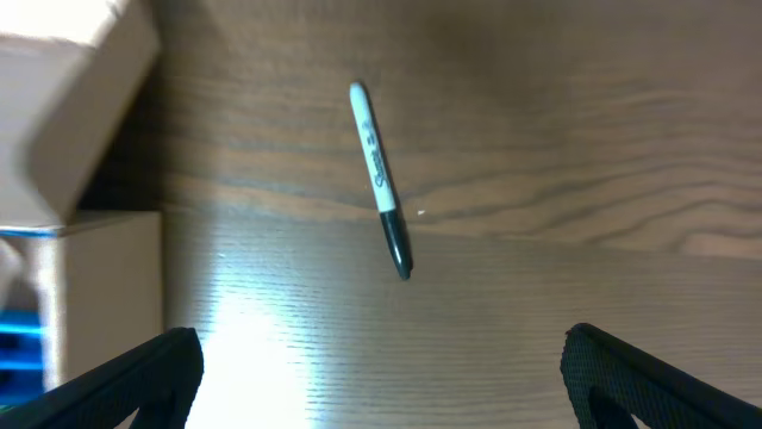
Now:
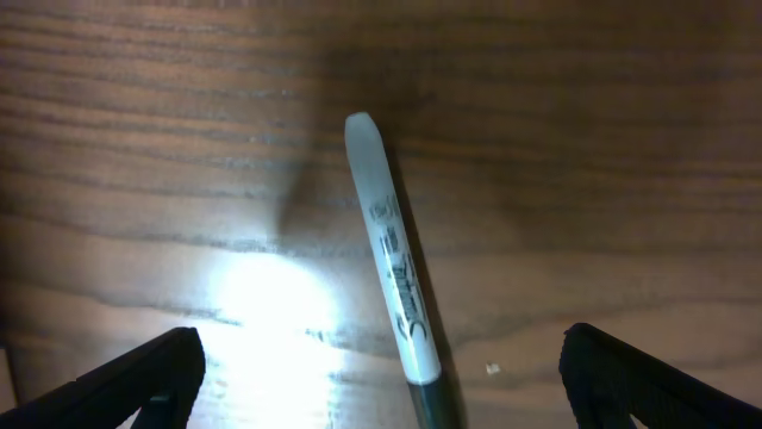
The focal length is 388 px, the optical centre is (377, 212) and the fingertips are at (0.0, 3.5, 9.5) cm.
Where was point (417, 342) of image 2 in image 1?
[384, 189]
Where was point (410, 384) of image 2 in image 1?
[380, 213]
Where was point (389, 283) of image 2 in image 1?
[370, 158]
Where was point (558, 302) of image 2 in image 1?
[453, 175]
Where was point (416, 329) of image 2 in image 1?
[384, 182]
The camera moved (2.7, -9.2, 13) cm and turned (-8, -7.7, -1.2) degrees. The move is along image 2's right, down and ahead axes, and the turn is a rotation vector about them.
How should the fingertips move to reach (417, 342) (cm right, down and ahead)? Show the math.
Match in image 1: (384, 189)
Lens distortion: small
Corrected for the turn = (384, 189) rotated by (8, 7.7, 1.2) degrees = (438, 134)
Parallax in y = 134 - 342 = -208 px
Pixels from centre = 134 - 212 = -78 px
Depth = (focal length * move down - pixels from centre * move ahead) / parallax = (388 * (-9.2) - (-78) * 13) / (-208) = (-3569.6 - (-1014)) / (-208) = -2555.6 / (-208) = 12.3 cm
Right of the camera = (x - centre x) * depth / focal length = (417 - 377) * 12.3 / 388 = 1.3 cm
Down from the camera = (y - centre y) * depth / focal length = (342 - 212) * 12.3 / 388 = 4.1 cm
Offset = (right, down, depth) - fingertips = (1.3, 4.1, 12.3) - (0.0, 3.5, 9.5) = (1.3, 0.6, 2.8) cm
If I closed now, would that point be between the fingertips? no
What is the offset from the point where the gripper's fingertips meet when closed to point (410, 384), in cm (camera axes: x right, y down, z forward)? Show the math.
Match in image 1: (380, 213)
Lens distortion: small
Corrected for the turn = (380, 213) rotated by (8, 7.7, 1.2) degrees = (433, 159)
Parallax in y = 159 - 384 = -225 px
Pixels from centre = 159 - 212 = -53 px
Depth = (focal length * move down - pixels from centre * move ahead) / parallax = (388 * (-9.2) - (-53) * 13) / (-225) = (-3569.6 - (-689)) / (-225) = -2880.6 / (-225) = 12.8 cm
Right of the camera = (x - centre x) * depth / focal length = (410 - 377) * 12.8 / 388 = 1.1 cm
Down from the camera = (y - centre y) * depth / focal length = (384 - 212) * 12.8 / 388 = 5.7 cm
Offset = (right, down, depth) - fingertips = (1.1, 5.7, 12.8) - (0.0, 3.5, 9.5) = (1.1, 2.2, 3.3) cm
If I closed now, would that point be between the fingertips? no
